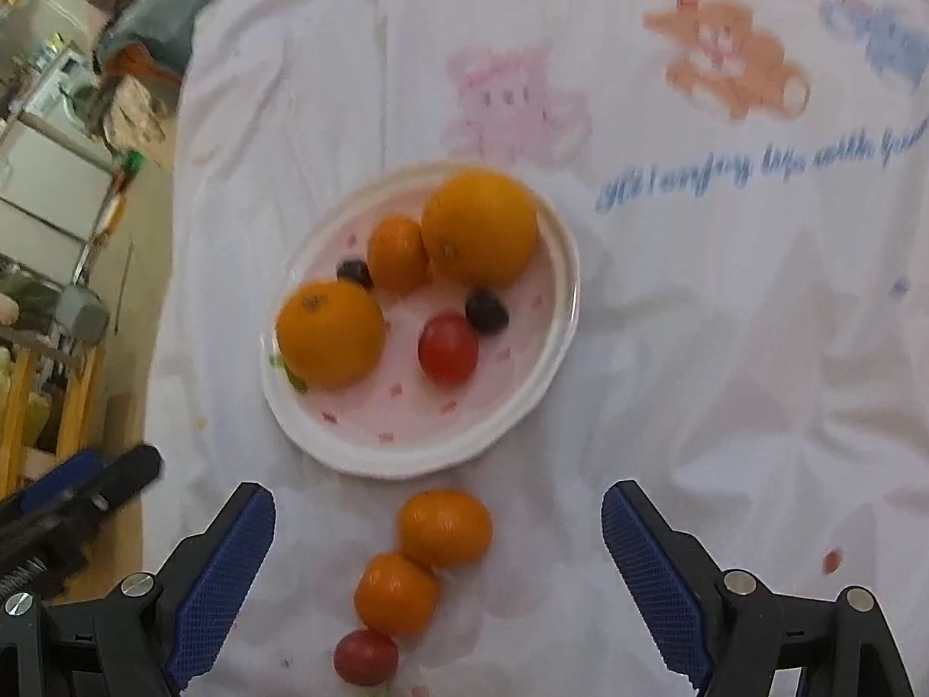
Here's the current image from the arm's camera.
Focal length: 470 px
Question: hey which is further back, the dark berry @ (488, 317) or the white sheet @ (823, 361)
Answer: the dark berry

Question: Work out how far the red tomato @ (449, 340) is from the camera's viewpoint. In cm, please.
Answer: approximately 23.9 cm

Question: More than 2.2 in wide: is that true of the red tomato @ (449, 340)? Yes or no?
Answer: no

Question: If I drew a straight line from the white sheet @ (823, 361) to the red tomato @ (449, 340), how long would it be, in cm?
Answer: approximately 19.0 cm

